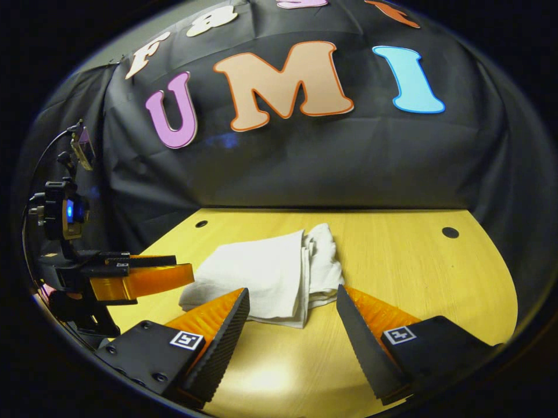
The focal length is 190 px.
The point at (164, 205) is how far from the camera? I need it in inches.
It's 33.0 inches away.
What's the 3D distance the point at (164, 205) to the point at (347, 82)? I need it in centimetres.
I get 96.7 centimetres.
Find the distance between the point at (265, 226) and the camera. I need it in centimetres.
About 60.2 centimetres from the camera.
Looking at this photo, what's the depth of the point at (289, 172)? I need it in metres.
0.567 metres.
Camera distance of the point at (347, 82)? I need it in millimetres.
Looks like 365 millimetres.
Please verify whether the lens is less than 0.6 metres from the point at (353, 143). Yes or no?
yes
